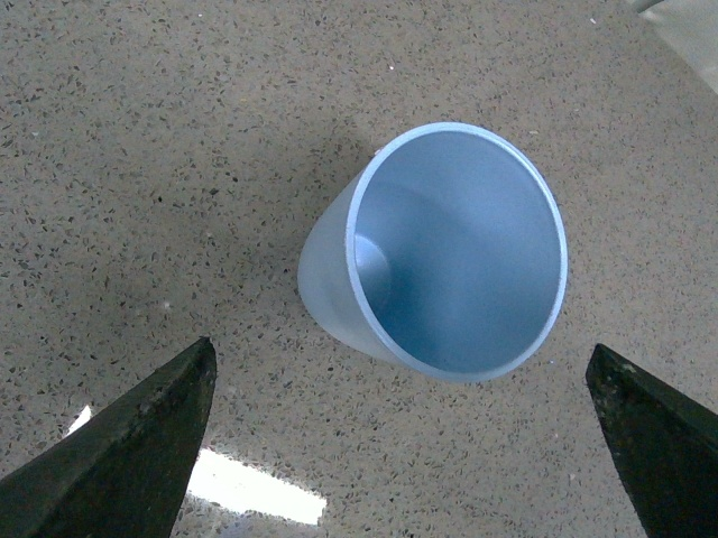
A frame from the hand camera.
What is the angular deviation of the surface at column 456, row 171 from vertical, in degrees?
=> 1°
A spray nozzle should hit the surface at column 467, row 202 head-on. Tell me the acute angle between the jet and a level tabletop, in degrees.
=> 0°
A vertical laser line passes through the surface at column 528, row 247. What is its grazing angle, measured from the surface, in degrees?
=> 5°
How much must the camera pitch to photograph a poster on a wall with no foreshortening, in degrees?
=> 66°
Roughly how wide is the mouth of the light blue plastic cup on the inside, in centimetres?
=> 7 cm
